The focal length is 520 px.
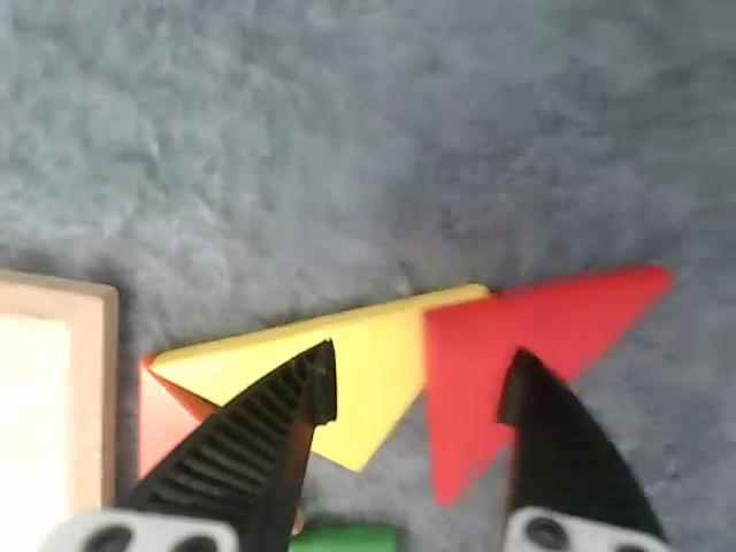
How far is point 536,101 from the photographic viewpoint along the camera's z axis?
0.428 feet

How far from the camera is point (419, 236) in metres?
0.141

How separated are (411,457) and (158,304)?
0.088 metres

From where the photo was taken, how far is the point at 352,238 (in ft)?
0.466

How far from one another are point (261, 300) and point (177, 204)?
0.035 m

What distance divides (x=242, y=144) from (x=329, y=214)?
0.029 m

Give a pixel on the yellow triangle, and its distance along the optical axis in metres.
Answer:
[358, 358], 0.147 metres

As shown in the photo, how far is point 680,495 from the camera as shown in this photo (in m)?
0.161

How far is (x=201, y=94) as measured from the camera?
132 mm

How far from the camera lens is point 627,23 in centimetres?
12.5

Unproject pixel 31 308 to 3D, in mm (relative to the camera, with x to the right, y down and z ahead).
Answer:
(-89, 10, 141)

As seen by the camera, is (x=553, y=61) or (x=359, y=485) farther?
(x=359, y=485)

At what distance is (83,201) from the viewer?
5.55 inches

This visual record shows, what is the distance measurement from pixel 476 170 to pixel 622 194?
38mm

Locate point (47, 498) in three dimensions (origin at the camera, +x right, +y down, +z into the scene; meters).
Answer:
(-0.100, 0.073, 0.166)

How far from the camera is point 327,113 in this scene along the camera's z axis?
133 mm

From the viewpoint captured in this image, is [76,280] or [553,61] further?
[76,280]

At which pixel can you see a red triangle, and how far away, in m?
[518, 323], 0.141 m
